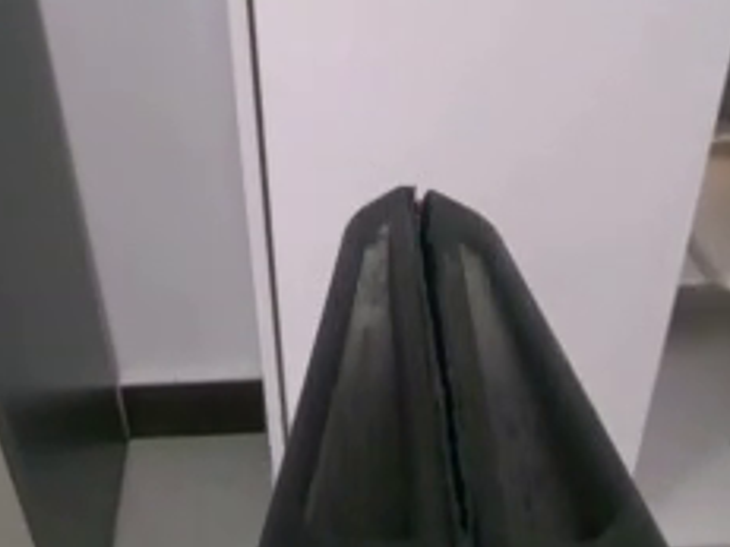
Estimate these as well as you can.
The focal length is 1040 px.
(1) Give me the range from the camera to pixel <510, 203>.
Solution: Around 22.1 inches.
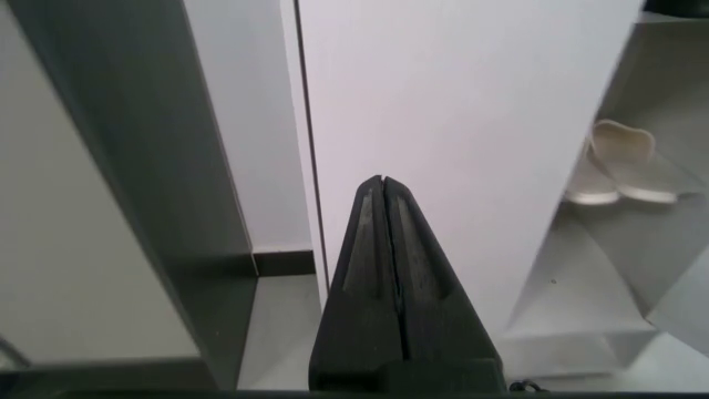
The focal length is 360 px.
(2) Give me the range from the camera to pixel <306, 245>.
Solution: Around 28.5 inches.
